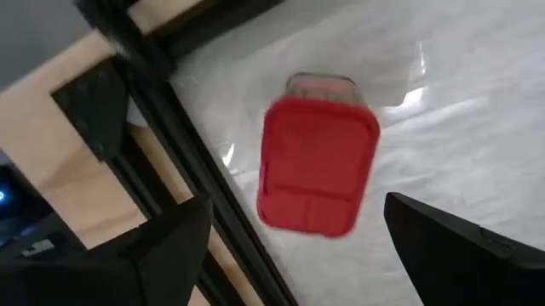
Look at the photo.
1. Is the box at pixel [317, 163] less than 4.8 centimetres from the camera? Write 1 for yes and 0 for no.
0
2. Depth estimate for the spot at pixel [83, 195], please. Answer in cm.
About 25.7 centimetres from the camera.
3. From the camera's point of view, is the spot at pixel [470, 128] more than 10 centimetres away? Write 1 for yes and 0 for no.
1
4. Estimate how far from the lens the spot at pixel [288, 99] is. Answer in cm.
Around 11.2 centimetres.
